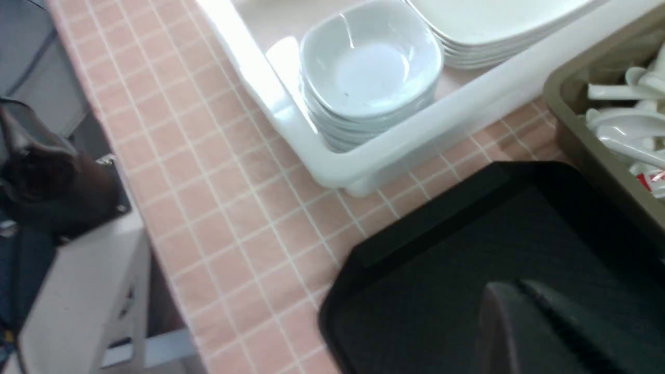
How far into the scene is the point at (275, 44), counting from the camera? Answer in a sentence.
Relative to the camera, the point at (275, 44) sits at a depth of 59.8 cm.
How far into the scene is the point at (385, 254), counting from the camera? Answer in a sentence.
The point at (385, 254) sits 45.0 cm from the camera.
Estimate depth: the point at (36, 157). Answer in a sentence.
From the viewpoint of this photo, the point at (36, 157) is 42.9 cm away.
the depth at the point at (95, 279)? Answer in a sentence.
Relative to the camera, the point at (95, 279) sits at a depth of 54.0 cm.
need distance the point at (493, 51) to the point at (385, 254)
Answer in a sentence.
As the crow flies, the point at (493, 51) to the point at (385, 254) is 24.5 cm.
